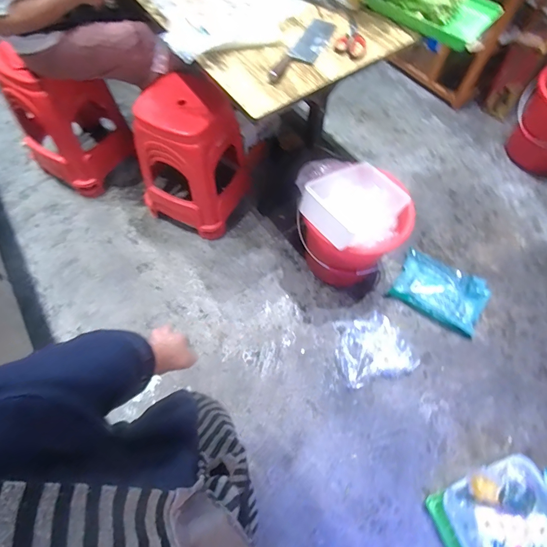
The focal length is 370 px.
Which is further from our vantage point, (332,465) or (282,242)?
(282,242)

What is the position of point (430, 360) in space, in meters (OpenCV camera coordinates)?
(0.542, 0.301, 1.289)

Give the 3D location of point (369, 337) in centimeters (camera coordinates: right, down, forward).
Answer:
(33.5, 22.5, 130.3)

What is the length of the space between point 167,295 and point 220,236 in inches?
12.50

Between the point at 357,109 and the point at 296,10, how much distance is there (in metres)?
0.800

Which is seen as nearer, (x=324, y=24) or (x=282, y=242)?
(x=324, y=24)

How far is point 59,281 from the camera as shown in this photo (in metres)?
1.387

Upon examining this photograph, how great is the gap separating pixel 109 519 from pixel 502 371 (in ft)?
4.696

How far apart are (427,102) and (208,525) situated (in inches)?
80.97

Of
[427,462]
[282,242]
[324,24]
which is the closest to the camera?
[324,24]

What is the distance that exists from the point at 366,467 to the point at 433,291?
640mm

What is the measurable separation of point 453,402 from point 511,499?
1.056 ft

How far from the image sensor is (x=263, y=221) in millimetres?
1522

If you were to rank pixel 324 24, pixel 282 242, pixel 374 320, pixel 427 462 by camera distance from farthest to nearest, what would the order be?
pixel 282 242 → pixel 374 320 → pixel 427 462 → pixel 324 24

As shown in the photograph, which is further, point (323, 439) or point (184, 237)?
point (184, 237)

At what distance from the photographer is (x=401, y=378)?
1.270 m

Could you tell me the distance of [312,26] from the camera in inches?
39.97

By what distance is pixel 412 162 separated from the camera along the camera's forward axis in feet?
5.429

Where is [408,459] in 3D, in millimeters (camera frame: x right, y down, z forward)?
(422, 582, 1162)

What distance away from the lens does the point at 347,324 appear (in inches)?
52.79

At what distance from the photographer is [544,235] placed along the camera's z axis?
1.463m

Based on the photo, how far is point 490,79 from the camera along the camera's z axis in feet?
5.366

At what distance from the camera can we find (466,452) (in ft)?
3.818
